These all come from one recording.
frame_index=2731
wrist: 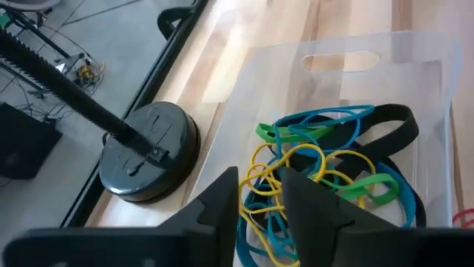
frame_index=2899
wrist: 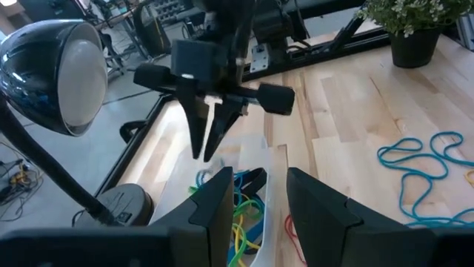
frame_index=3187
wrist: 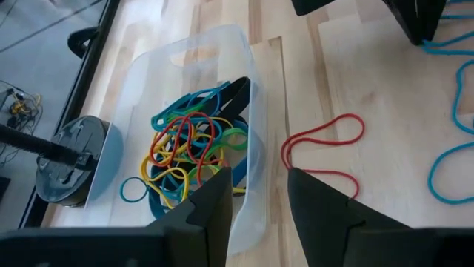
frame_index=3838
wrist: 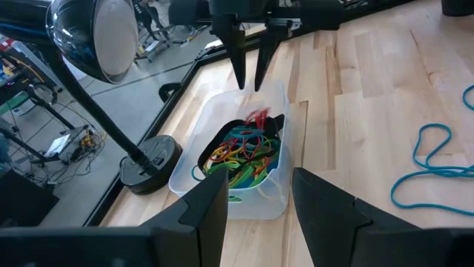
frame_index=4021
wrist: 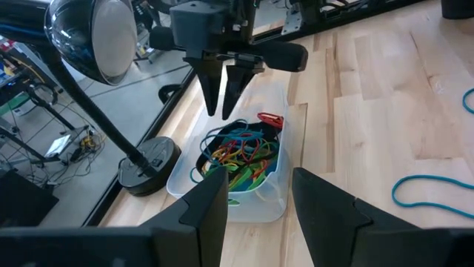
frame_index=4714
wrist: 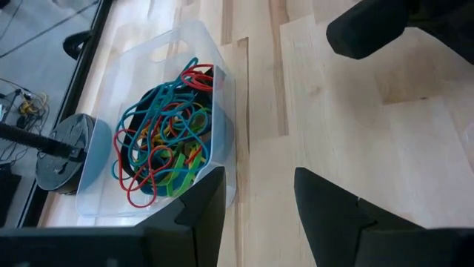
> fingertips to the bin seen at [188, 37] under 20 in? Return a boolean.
true
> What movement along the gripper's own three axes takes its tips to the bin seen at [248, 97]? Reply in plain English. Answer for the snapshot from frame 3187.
The fingertips will meet the bin seen at [248, 97] after a gripper-frame move of 0.0 in left, 0.4 in up and 5.7 in forward.
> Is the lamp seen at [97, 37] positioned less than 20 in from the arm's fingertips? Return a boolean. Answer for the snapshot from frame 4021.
true
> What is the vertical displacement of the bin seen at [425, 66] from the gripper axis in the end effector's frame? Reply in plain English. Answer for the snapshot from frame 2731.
The vertical component of the bin seen at [425, 66]'s offset from the gripper axis, in the wrist image, is 1.6 in up.
